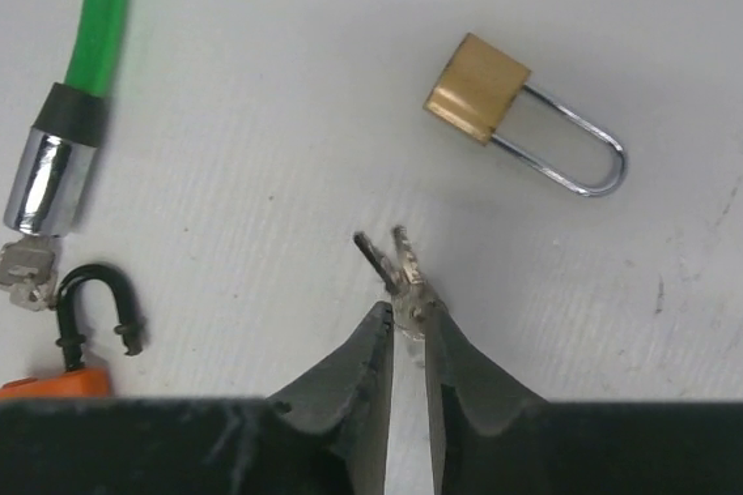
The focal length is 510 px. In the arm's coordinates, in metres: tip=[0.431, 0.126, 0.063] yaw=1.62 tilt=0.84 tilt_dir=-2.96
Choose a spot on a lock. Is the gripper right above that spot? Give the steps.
Lock: pixel (81, 380)
Spot straight below the gripper: (426, 294)
Error right in the picture ≈ -0.137 m
Error up in the picture ≈ -0.036 m
Picture right, in the arm's axes = (cos(yaw), sin(yaw)) = (cos(1.62), sin(1.62)) = (-0.049, 0.999)
Picture up, in the arm's axes = (-sin(yaw), cos(yaw)) = (-0.999, -0.049)
Move = error right · picture right + error up · picture up = -0.137 · (-0.049, 0.999) + (-0.036) · (-0.999, -0.049) = (0.043, -0.135) m
Target = tip + move = (0.431, 0.126) + (0.043, -0.135) = (0.474, -0.009) m
Distance to move = √(0.043² + (-0.135)²) = 0.142 m
Lined up (within 0.02 m)? 0.142 ≥ 0.02, so no
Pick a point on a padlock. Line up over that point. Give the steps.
Padlock: pixel (474, 93)
Spot straight below the gripper: (426, 294)
Error right in the picture ≈ 0.017 m
Error up in the picture ≈ 0.071 m
Picture right, in the arm's axes = (cos(yaw), sin(yaw)) = (cos(1.62), sin(1.62)) = (-0.049, 0.999)
Picture up, in the arm's axes = (-sin(yaw), cos(yaw)) = (-0.999, -0.049)
Move = error right · picture right + error up · picture up = 0.017 · (-0.049, 0.999) + 0.071 · (-0.999, -0.049) = (-0.072, 0.014) m
Target = tip + move = (0.431, 0.126) + (-0.072, 0.014) = (0.359, 0.140) m
Distance to move = √((-0.072)² + 0.014²) = 0.073 m
Lined up to begin with (within 0.02 m)? 0.073 ≥ 0.02, so no
